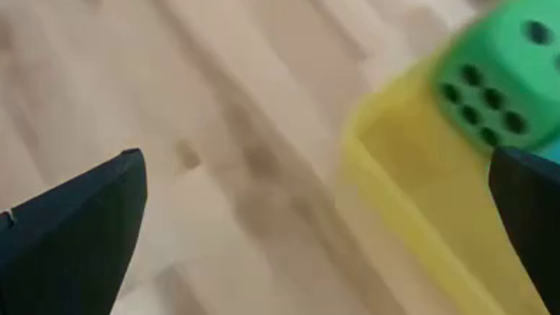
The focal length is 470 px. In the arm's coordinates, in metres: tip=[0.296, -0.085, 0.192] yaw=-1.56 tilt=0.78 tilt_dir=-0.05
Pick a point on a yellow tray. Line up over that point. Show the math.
Yellow tray: at (414, 169)
Spot straight below the gripper: (283, 258)
Error right in the image ~ 0.091 m
Error up in the image ~ 0.059 m
Image right, in the arm's axes = (cos(yaw), sin(yaw)) = (cos(-1.56), sin(-1.56)) = (0.011, -1.000)
Image up, in the arm's axes = (-sin(yaw), cos(yaw)) = (1.000, 0.011)
Move = error right * image right + error up * image up = 0.091 * (0.011, -1.000) + 0.059 * (1.000, 0.011) = (0.060, -0.090) m
New position = tip + move = (0.296, -0.085) + (0.060, -0.090) = (0.356, -0.175) m
Length of the move = sqrt(0.060**2 + (-0.090)**2) = 0.108 m
Already lined up (within 0.02 m)? 0.108 >= 0.02, so no
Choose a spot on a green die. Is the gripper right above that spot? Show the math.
Green die: at (527, 70)
Spot straight below the gripper: (283, 258)
Error right in the image ~ 0.137 m
Error up in the image ~ 0.098 m
Image right, in the arm's axes = (cos(yaw), sin(yaw)) = (cos(-1.56), sin(-1.56)) = (0.011, -1.000)
Image up, in the arm's axes = (-sin(yaw), cos(yaw)) = (1.000, 0.011)
Move = error right * image right + error up * image up = 0.137 * (0.011, -1.000) + 0.098 * (1.000, 0.011) = (0.100, -0.136) m
New position = tip + move = (0.296, -0.085) + (0.100, -0.136) = (0.396, -0.221) m
Length of the move = sqrt(0.100**2 + (-0.136)**2) = 0.169 m
Lined up (within 0.02 m)? 0.169 >= 0.02, so no
